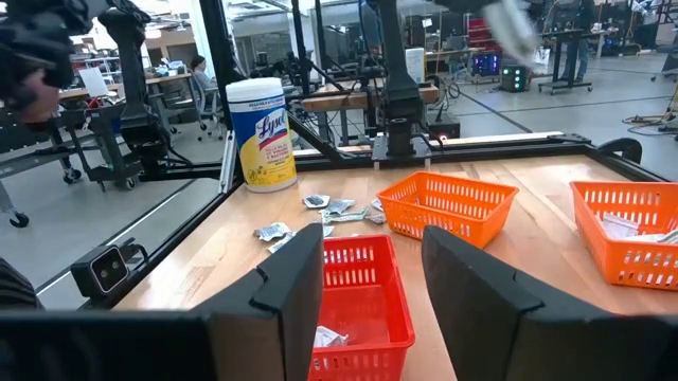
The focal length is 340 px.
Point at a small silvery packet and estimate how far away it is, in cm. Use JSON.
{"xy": [277, 231], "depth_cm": 56.2}
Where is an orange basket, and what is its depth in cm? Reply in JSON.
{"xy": [452, 202], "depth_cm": 55.7}
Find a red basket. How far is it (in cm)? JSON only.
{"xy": [363, 310], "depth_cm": 36.8}
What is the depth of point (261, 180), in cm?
73.1
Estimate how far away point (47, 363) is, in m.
0.04
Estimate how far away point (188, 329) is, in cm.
3.5
